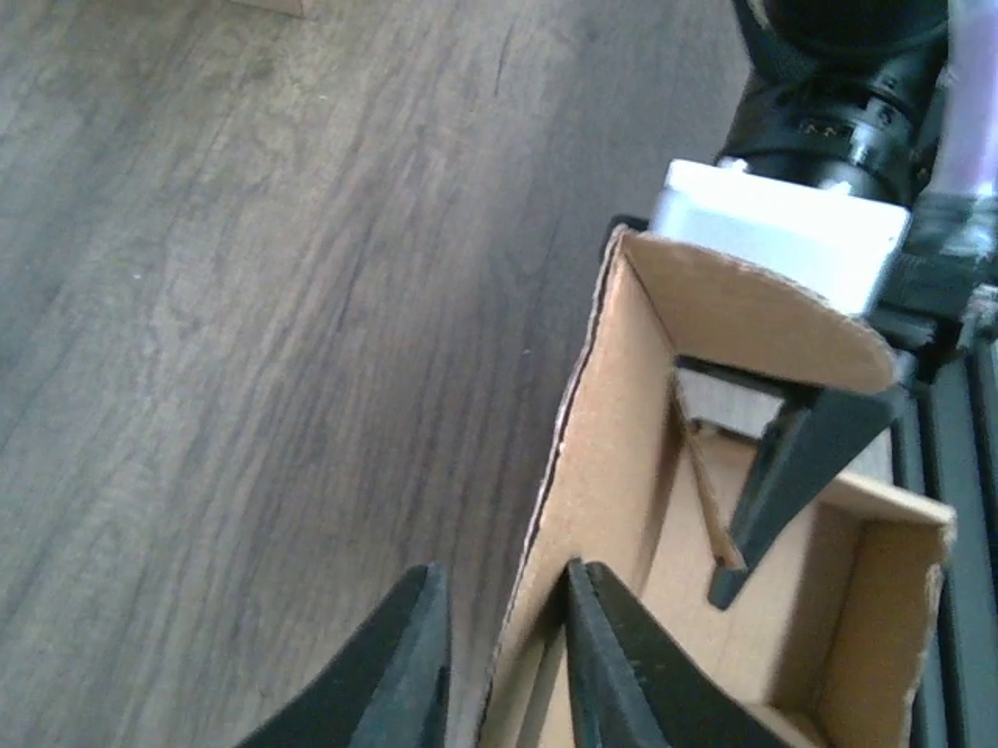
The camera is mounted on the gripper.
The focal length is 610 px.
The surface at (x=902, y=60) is 19cm above the tabletop.
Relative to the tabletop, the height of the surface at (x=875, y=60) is 19cm.
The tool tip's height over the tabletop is 20cm.
